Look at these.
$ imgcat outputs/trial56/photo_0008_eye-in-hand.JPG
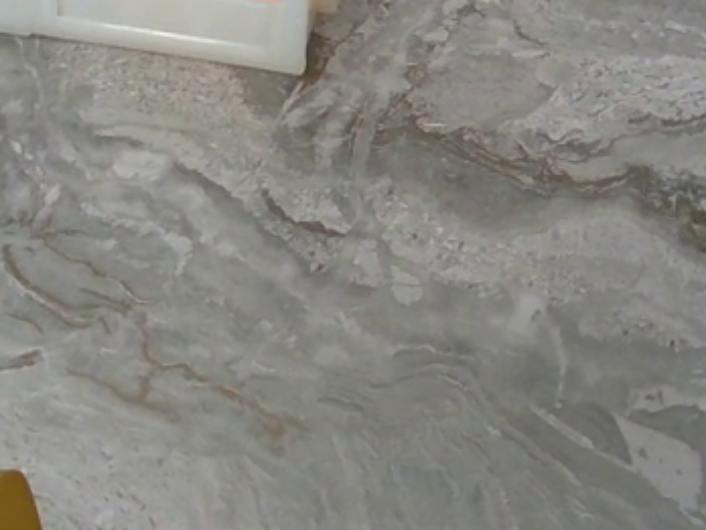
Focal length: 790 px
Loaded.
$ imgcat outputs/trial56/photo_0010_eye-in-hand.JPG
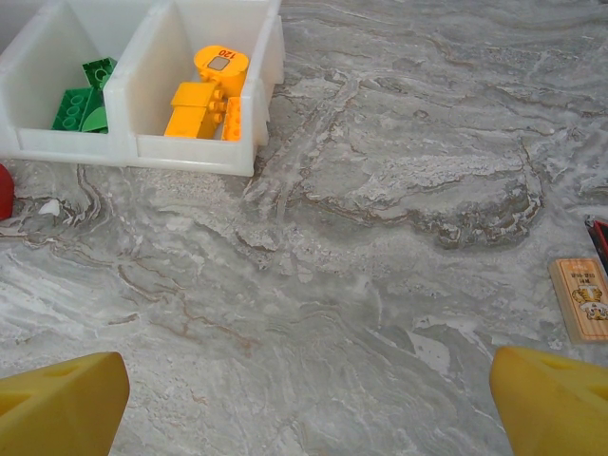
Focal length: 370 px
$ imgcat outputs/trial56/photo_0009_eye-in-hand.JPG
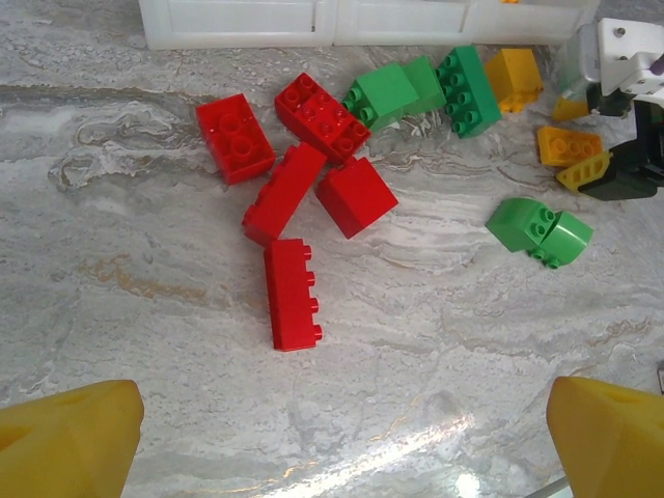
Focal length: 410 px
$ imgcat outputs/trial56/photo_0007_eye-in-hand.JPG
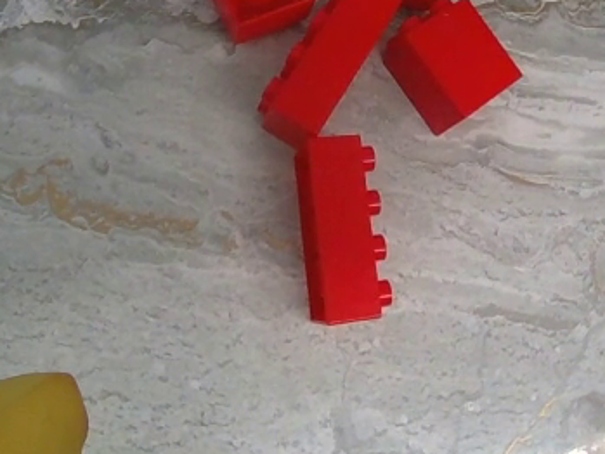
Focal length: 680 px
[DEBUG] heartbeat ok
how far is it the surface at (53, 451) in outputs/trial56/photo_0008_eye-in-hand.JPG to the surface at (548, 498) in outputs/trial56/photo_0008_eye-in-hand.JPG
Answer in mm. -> 172 mm
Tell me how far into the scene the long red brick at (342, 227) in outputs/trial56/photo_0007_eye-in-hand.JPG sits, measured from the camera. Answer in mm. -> 234 mm
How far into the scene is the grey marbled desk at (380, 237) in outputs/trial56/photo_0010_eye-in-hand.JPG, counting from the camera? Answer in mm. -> 312 mm
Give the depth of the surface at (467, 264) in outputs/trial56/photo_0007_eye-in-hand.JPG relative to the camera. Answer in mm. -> 271 mm
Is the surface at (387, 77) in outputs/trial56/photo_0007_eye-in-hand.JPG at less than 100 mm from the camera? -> no
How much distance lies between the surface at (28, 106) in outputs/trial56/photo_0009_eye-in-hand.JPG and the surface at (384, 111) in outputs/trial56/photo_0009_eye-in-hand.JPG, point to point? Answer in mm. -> 219 mm
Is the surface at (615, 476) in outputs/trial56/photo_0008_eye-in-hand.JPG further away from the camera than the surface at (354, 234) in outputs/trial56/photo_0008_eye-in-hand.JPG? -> no
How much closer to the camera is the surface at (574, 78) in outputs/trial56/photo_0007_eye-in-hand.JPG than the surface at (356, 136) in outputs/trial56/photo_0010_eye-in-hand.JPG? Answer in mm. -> 81 mm
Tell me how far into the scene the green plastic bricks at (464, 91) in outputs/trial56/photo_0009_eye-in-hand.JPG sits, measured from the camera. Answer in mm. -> 312 mm
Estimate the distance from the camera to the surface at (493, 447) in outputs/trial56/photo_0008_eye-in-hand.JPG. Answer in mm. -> 276 mm
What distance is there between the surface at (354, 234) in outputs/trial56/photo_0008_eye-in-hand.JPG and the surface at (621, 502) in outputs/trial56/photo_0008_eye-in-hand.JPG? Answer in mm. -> 138 mm
